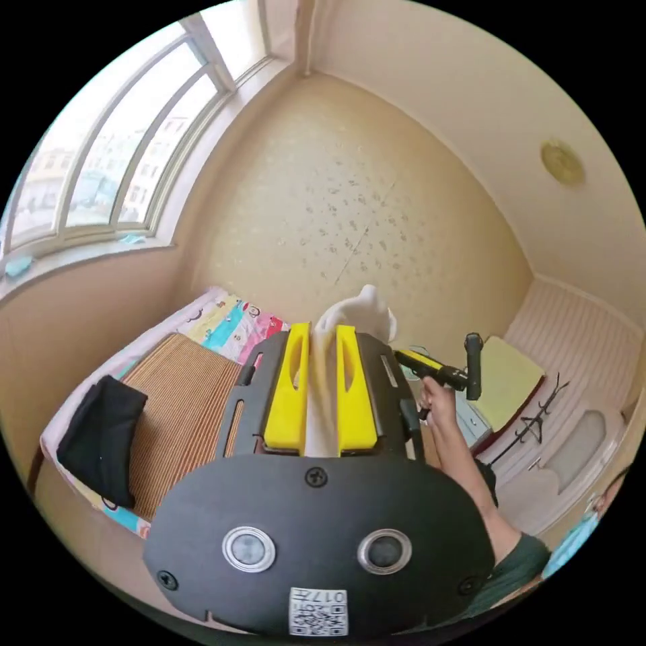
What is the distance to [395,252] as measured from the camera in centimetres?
170.6

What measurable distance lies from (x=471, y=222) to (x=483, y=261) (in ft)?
1.683

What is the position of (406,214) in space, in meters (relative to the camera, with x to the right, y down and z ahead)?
(0.774, -1.106, 1.548)

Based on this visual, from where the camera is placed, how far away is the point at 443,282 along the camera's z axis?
1.863 m

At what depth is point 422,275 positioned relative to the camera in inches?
71.68

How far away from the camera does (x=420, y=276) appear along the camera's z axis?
1.822 m

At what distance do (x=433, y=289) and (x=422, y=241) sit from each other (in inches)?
21.17

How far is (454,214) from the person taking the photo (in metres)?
1.526

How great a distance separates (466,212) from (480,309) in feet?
4.088

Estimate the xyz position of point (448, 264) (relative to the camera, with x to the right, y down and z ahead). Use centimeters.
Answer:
(135.3, -72.3, 177.3)

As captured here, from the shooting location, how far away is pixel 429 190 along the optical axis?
1422mm

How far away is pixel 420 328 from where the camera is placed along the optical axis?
2.085 meters

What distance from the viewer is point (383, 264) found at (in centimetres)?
175.1

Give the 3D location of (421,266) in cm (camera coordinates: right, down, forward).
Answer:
(99.7, -66.1, 177.6)

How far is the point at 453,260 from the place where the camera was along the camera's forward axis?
1.753 metres
